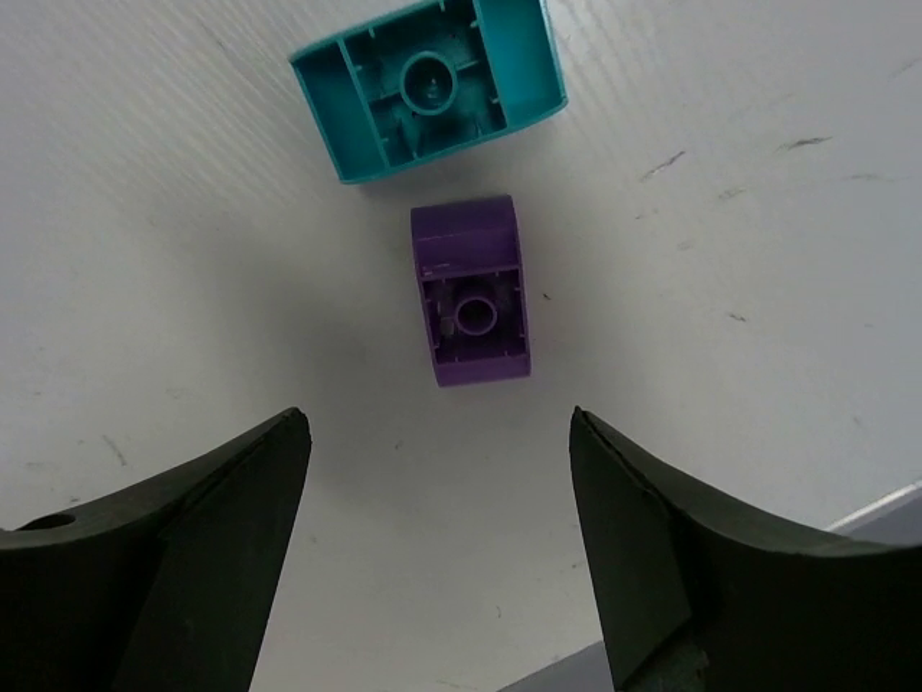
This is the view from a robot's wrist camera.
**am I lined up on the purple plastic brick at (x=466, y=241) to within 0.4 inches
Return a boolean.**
false

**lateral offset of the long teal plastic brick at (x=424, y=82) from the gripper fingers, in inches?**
0.1 inches to the left

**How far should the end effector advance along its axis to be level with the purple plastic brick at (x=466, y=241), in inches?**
1.9 inches

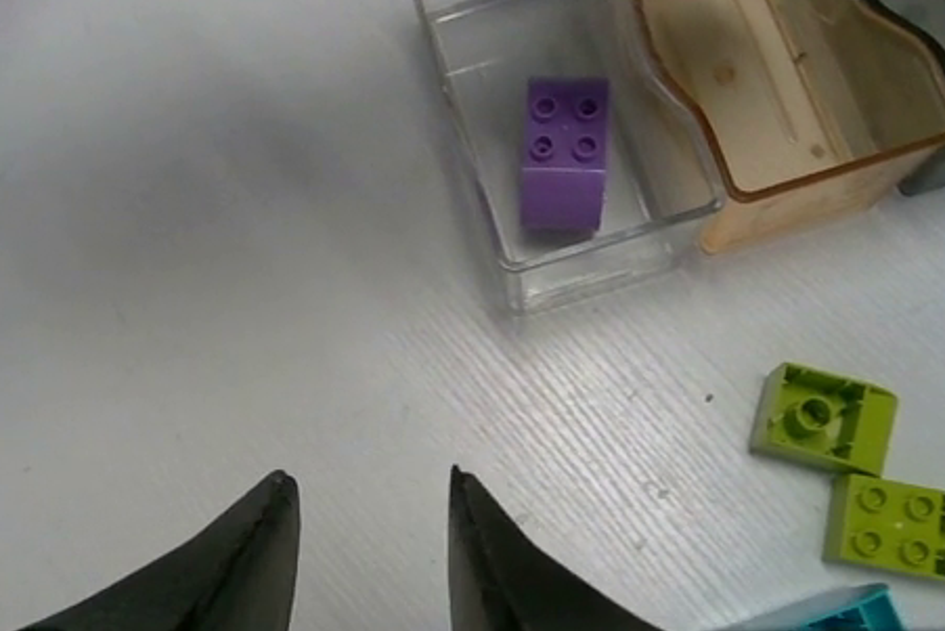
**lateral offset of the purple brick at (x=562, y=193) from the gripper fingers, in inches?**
2.5 inches to the right

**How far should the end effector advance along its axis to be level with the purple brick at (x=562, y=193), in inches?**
7.0 inches

